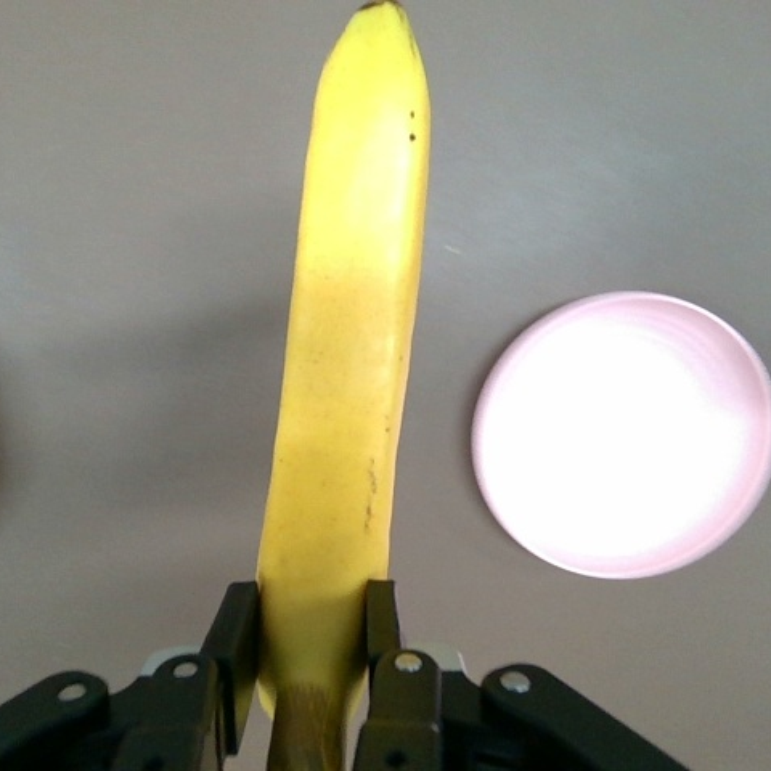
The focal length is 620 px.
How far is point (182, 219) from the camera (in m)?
0.425
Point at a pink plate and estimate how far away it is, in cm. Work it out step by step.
Position in the image: (628, 416)
Endpoints: (625, 293), (625, 577)
Size in the image = 577 - 293 = 284 px
Real size ~ 19.9 cm
Depth = focal length * real size / size in the image = 620 * 19.9 / 284 = 43.4 cm
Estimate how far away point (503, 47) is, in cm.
39.6
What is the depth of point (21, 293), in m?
0.439
